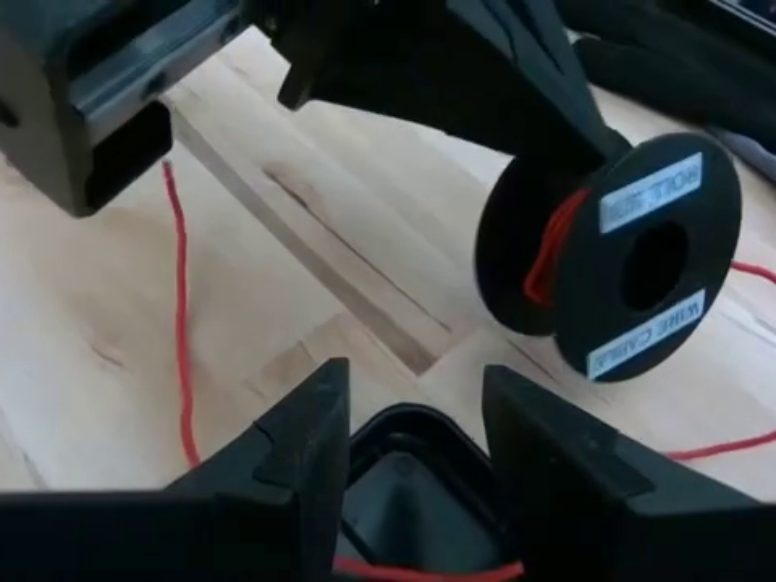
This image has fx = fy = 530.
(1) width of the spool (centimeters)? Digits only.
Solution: 7.2
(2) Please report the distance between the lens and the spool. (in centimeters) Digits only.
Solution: 14.0
